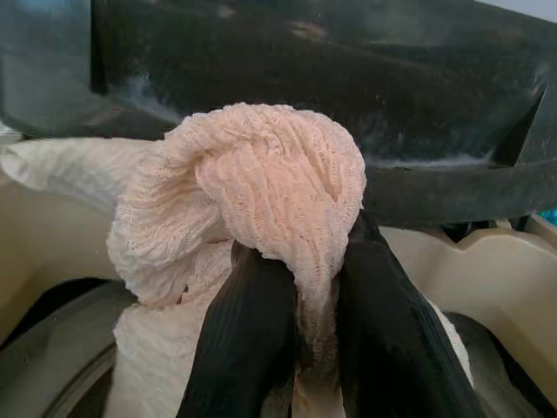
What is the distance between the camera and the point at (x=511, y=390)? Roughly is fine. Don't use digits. Thirty-one centimetres
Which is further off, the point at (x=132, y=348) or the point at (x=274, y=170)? The point at (x=132, y=348)
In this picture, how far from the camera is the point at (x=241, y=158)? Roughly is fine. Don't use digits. Seven centimetres
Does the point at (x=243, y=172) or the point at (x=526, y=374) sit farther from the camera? The point at (x=526, y=374)
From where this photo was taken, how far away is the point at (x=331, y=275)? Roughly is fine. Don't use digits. Six centimetres
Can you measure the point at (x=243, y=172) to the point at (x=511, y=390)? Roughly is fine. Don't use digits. Thirty-six centimetres
